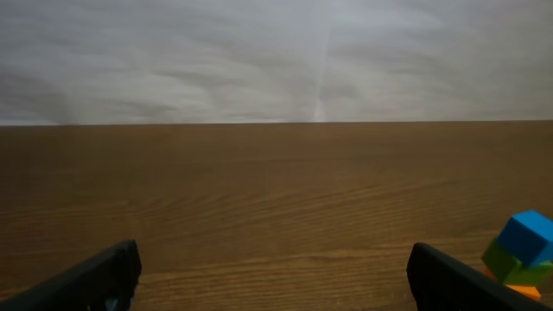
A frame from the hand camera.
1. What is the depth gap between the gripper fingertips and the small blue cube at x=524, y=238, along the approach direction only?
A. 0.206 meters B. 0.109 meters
B
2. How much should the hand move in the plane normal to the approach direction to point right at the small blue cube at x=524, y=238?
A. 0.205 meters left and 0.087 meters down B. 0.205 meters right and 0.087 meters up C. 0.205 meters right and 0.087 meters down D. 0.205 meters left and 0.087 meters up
C
